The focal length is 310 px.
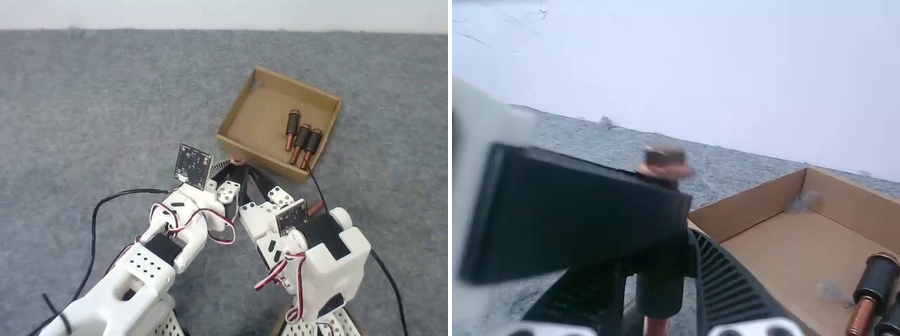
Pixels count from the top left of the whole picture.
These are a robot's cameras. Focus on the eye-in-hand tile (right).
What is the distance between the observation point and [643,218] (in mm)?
90

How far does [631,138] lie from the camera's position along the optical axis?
0.540 m

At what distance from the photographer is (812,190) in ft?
1.072

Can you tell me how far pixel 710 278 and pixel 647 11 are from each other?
0.484 meters

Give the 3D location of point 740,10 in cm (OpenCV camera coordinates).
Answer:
(7.8, -21.1, 42.4)

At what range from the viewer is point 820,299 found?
9.09 inches

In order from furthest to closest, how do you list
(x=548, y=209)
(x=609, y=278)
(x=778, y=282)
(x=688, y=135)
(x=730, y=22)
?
(x=688, y=135) → (x=730, y=22) → (x=778, y=282) → (x=609, y=278) → (x=548, y=209)

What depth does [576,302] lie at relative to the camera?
85 mm

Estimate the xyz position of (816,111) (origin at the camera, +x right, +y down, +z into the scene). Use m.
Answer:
(0.179, -0.076, 0.423)

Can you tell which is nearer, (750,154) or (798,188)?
(798,188)

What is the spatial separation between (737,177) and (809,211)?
0.105m

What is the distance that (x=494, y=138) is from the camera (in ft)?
0.197

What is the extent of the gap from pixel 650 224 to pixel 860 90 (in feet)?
1.281

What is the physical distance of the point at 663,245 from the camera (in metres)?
0.112

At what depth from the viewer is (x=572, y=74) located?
609 mm

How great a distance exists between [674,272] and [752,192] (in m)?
0.186

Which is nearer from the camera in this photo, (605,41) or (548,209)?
(548,209)

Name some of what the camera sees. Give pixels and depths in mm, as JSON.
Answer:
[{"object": "dark sleeve", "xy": [661, 283], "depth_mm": 117}]
